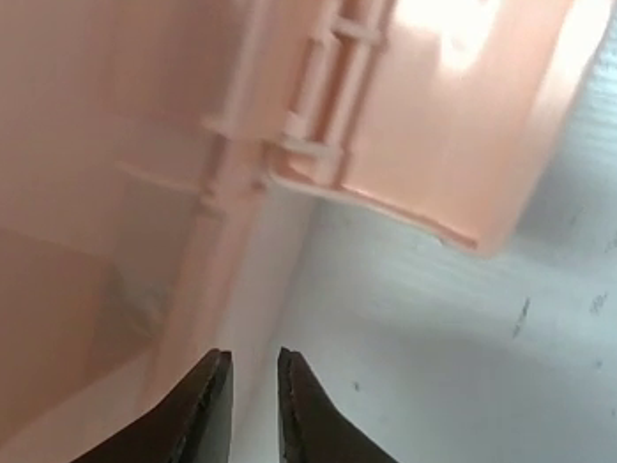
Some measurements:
### Ranking the spot at pixel x=543, y=119 and the spot at pixel x=550, y=175 by distance from the camera, which comes out farther?
spot at pixel x=550, y=175

### Can you tell how far the spot at pixel x=384, y=225 is from the camera? Use inches. No need to be exact.
10

### What's the camera's distance to the spot at pixel x=432, y=177? Use inches. No need to be exact.
6

### What is the depth value of the spot at pixel x=400, y=76? Use inches. No need to be exact.
6

### Say the depth of the spot at pixel x=559, y=313. Use inches. No need to be exact.
9

### Checking: how far is the spot at pixel x=543, y=119 from the spot at pixel x=384, y=225? Use inches. No need to be exact.
5

